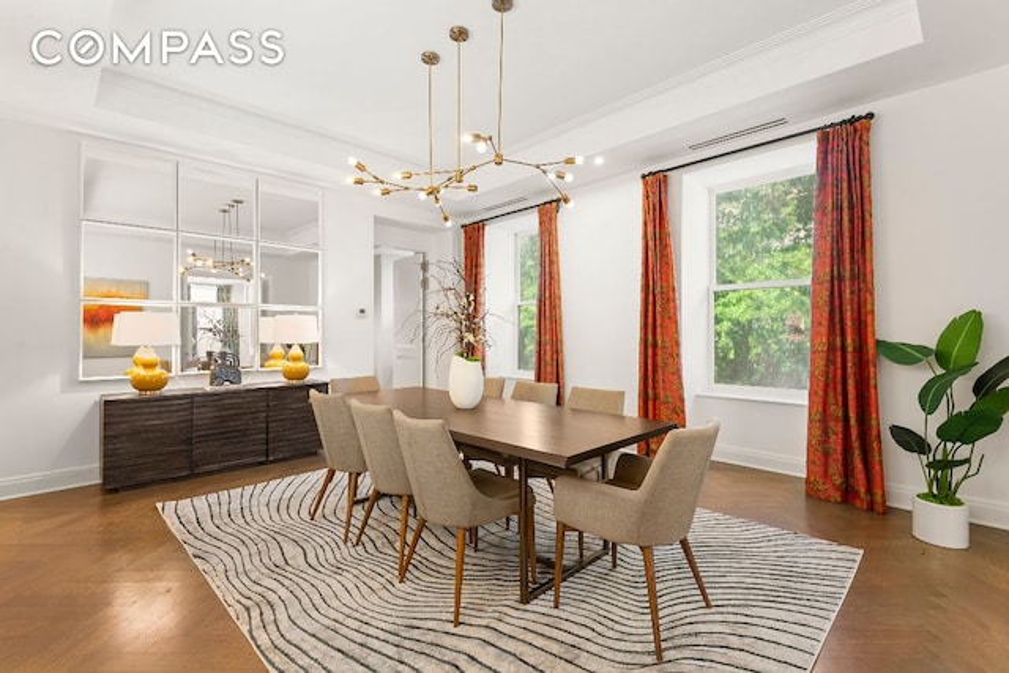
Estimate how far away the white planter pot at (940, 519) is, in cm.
276.2
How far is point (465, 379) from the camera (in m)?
3.062
